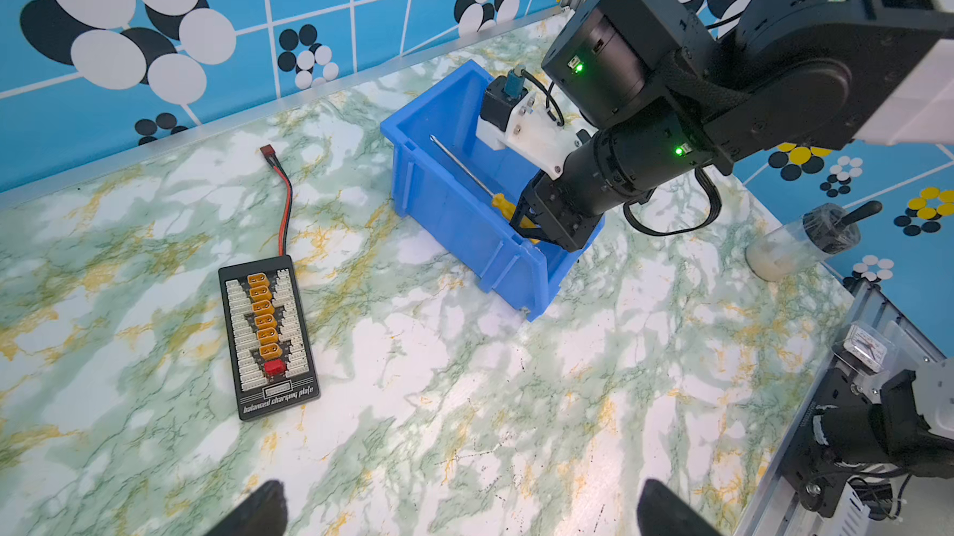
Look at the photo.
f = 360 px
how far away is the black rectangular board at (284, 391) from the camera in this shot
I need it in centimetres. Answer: 33.2 centimetres
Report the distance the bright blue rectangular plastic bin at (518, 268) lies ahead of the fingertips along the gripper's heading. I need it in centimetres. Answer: 27.7 centimetres
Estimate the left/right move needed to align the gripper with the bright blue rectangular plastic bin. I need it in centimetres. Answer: 6.8 centimetres right
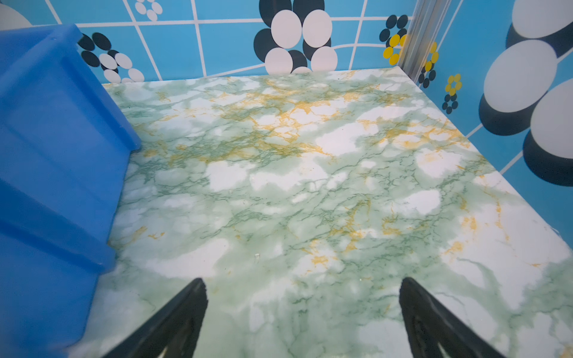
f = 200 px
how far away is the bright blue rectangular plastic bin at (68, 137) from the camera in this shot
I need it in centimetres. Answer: 15.8 centimetres
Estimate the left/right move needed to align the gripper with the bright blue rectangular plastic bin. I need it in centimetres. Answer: 17.6 centimetres left
